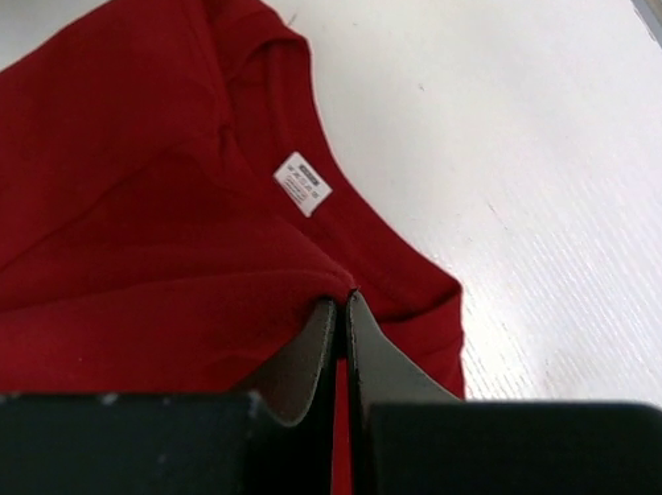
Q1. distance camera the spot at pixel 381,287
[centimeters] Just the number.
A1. 23.6

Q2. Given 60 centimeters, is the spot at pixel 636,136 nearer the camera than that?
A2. Yep.

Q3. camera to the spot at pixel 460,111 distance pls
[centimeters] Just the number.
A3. 26.5

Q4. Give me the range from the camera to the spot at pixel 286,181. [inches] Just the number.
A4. 9.6

